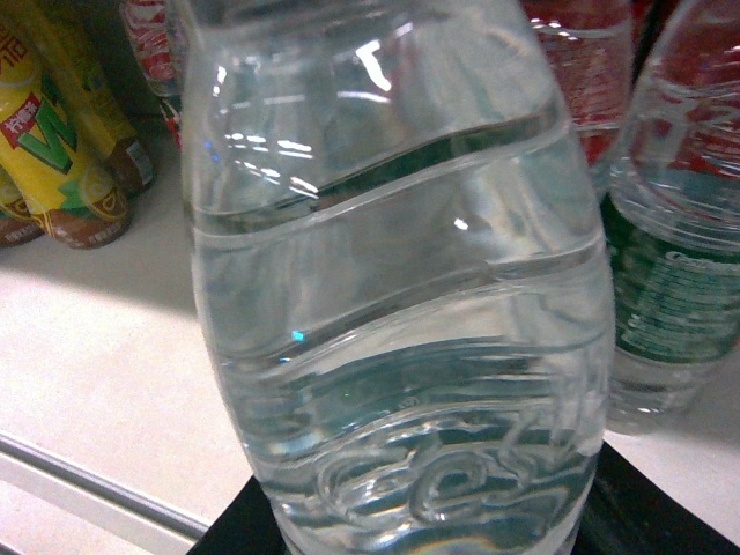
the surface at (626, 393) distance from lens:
19.7 cm
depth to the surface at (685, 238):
13.9 cm
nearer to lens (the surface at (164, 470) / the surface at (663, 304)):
The surface at (663, 304)
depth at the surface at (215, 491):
22.6 cm
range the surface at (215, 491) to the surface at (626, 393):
19.8 cm
